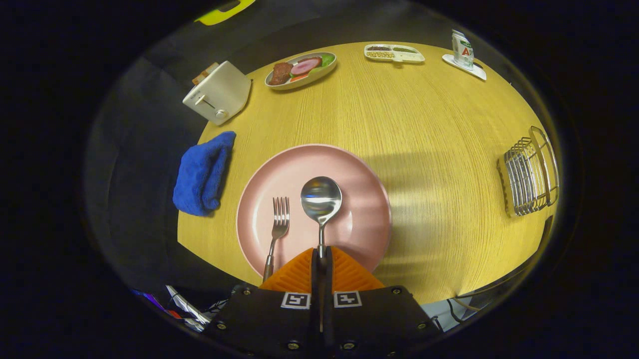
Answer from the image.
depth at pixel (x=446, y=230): 5.8 inches
